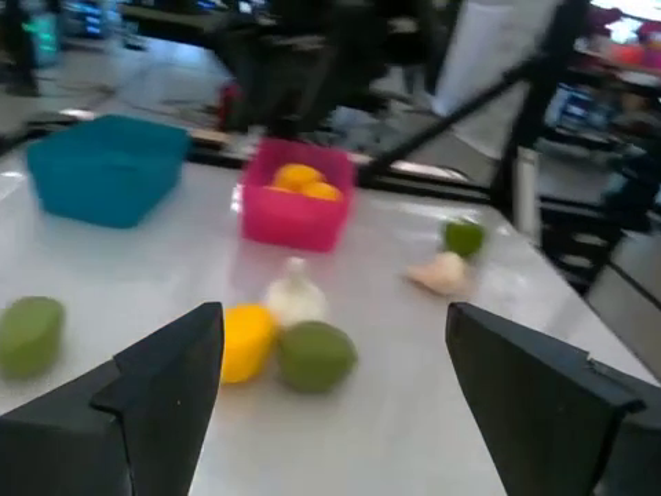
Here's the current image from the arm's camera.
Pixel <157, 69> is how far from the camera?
Approximately 4.136 m.
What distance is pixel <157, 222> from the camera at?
Approximately 0.487 m.
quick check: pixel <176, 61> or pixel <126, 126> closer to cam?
Pixel <126, 126>.
